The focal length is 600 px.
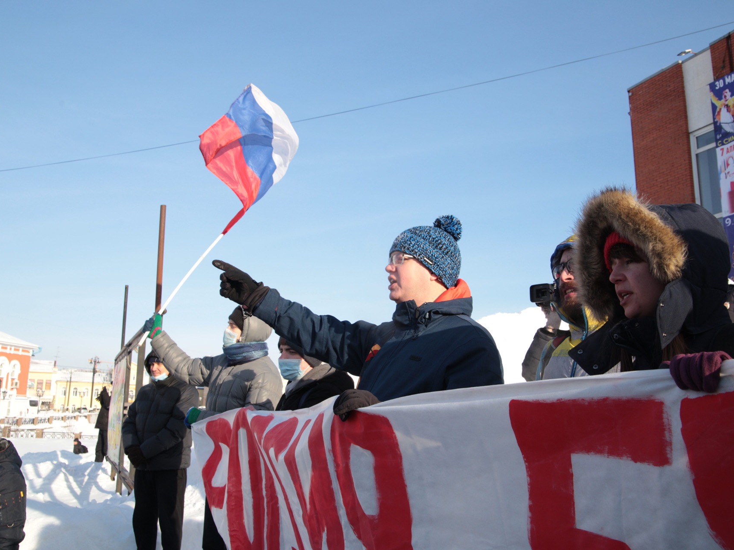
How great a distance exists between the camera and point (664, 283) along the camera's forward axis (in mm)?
1884

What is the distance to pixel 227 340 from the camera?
5.07m

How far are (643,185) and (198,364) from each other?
12.0m

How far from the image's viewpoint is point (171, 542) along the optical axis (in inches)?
208

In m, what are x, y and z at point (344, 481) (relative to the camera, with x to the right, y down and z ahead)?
(-0.09, 0.81, 2.35)

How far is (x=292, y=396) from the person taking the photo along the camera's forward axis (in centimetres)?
399

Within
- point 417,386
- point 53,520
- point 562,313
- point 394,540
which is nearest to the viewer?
point 394,540

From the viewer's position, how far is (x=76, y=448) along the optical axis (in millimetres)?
16116

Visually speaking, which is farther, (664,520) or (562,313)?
(562,313)

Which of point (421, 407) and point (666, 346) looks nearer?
point (666, 346)

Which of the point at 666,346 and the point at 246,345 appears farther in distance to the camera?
the point at 246,345

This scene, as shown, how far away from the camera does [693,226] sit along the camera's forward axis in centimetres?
185

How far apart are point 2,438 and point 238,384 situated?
1.60m

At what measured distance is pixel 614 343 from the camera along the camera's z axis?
6.65 ft

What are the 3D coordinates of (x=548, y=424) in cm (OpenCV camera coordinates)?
(51, 42, 169)

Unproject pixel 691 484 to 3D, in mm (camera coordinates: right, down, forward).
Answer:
(744, 481, 1363)

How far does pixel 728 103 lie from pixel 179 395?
11918 mm

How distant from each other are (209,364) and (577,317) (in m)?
3.71

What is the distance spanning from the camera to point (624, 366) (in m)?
2.08

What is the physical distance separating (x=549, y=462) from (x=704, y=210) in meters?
1.01

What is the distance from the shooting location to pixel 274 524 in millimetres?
2962

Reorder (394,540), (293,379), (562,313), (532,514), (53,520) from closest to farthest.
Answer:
(532,514) < (394,540) < (562,313) < (293,379) < (53,520)

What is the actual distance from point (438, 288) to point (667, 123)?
1277 centimetres
